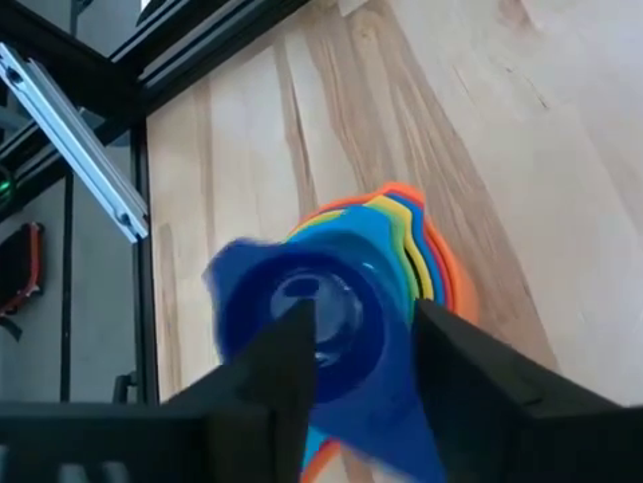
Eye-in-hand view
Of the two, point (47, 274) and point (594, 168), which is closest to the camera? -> Going with point (594, 168).
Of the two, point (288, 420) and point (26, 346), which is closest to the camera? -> Going with point (288, 420).
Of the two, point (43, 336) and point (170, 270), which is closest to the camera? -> Going with point (170, 270).
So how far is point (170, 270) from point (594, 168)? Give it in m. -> Estimated: 0.259 m.
